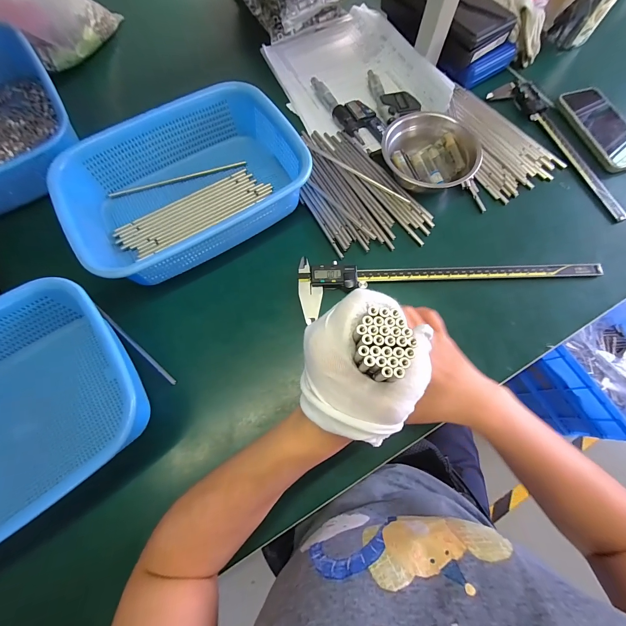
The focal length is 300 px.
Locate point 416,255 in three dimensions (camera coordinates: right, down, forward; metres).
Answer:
(0.138, -0.077, 0.397)

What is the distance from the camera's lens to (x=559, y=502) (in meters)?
0.260

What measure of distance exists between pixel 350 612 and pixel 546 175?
54.9cm

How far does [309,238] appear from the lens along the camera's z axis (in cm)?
40.6

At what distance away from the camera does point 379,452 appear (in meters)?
0.325

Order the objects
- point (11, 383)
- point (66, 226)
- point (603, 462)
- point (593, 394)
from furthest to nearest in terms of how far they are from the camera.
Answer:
point (603, 462)
point (593, 394)
point (11, 383)
point (66, 226)

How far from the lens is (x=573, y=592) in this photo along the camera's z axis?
172 mm

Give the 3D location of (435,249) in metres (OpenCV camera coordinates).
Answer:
(0.166, -0.085, 0.402)

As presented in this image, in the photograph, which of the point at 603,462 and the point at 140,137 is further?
the point at 603,462

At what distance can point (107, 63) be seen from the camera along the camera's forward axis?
531 mm

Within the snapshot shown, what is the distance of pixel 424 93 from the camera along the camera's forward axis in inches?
17.82

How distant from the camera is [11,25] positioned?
429mm

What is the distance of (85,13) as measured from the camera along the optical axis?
0.478 meters

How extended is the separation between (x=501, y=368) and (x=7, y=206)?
68.4 centimetres

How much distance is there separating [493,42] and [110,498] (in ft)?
2.594

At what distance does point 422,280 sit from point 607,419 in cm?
77.1

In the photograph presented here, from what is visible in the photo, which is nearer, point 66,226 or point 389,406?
point 389,406

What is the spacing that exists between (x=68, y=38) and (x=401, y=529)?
77.4 centimetres

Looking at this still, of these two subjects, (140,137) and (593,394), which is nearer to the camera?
(140,137)

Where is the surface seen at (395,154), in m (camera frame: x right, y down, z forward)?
(0.117, -0.225, 0.421)

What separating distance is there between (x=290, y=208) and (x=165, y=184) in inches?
7.43

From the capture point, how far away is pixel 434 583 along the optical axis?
18.2cm

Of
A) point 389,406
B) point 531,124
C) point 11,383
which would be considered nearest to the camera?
point 389,406
